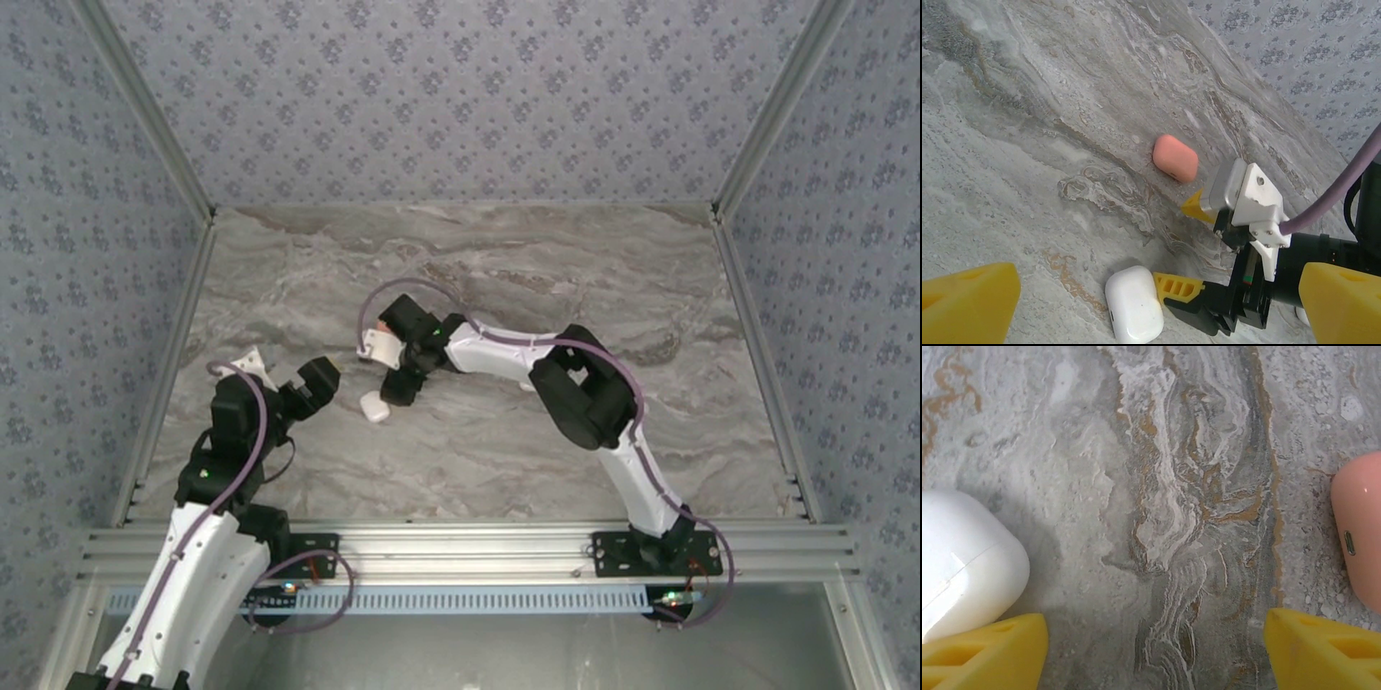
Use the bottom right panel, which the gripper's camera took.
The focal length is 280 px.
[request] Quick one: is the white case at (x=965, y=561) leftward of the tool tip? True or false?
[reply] true
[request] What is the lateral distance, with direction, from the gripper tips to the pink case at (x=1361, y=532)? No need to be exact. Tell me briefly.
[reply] Approximately 7 cm right.
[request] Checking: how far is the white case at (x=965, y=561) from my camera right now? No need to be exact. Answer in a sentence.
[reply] The white case at (x=965, y=561) sits about 8 cm away.
